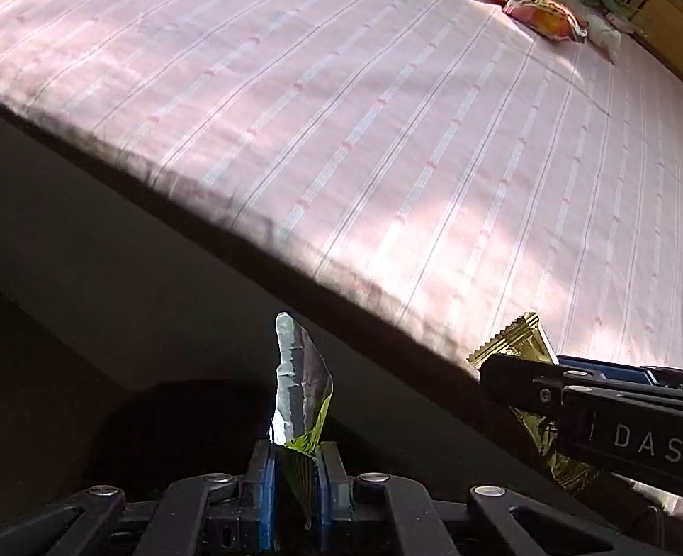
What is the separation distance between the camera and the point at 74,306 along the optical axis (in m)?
0.579

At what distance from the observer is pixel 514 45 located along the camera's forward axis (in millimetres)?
415

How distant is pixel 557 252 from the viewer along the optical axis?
0.304 metres

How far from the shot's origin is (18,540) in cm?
6.8

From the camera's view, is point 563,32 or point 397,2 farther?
point 563,32

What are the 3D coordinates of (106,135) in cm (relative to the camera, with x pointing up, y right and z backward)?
(7.4, -11.5, -24.0)

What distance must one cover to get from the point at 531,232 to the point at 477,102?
10.6 centimetres

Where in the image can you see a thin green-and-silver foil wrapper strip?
(300, 390)

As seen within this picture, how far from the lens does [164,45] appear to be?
28.1 centimetres

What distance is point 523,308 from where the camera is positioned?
10.76 inches

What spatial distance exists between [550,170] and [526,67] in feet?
0.387

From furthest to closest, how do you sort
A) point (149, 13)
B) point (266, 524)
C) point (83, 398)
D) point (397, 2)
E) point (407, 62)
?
point (83, 398), point (397, 2), point (407, 62), point (149, 13), point (266, 524)

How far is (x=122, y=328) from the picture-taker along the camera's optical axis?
1.785 feet

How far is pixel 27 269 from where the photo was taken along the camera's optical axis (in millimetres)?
567

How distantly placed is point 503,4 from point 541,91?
131 mm

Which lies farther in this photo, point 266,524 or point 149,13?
point 149,13

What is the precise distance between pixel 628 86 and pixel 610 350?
349 millimetres

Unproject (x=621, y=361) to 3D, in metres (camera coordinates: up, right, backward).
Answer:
(-0.046, 0.169, -0.283)
